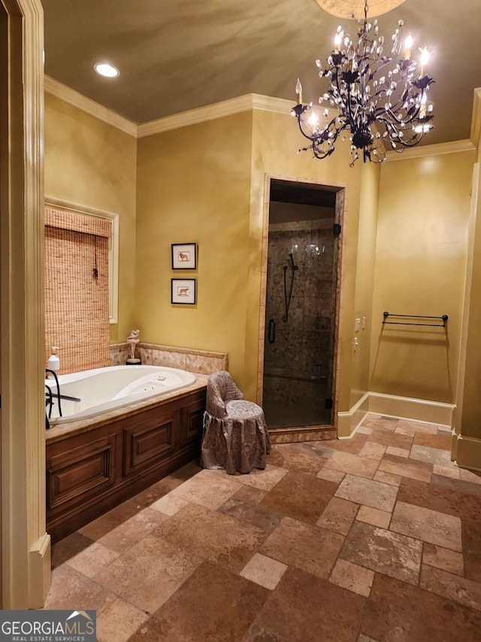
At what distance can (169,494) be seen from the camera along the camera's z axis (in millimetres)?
2594

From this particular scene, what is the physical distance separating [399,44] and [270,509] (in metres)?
3.25

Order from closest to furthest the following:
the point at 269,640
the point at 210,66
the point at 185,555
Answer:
the point at 269,640 → the point at 185,555 → the point at 210,66

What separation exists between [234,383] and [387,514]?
1.61 metres

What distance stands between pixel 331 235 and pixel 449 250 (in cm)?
140

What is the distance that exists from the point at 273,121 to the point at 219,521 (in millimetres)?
3282

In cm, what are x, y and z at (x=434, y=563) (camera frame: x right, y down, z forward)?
(105, 131, 198)

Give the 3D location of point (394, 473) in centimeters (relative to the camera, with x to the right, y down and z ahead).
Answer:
(127, 125, 300)

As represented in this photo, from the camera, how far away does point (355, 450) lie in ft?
11.3

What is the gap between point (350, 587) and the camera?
70.4 inches

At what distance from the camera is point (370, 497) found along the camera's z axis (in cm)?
263

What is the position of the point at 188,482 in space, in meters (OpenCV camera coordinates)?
(-0.39, 1.22, 2.76)

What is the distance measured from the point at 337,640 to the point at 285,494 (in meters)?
1.11

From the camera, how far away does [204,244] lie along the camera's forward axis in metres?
3.62

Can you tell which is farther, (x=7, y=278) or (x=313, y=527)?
(x=313, y=527)

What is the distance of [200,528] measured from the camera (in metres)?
2.21

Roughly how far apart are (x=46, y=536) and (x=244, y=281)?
2.40m

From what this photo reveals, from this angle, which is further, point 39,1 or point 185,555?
point 185,555

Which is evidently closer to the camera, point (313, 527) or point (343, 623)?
point (343, 623)

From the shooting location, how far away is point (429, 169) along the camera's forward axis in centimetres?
415

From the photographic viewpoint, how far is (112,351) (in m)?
3.84

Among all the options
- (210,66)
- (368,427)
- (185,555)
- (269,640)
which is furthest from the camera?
(368,427)

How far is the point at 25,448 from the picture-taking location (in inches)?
60.5
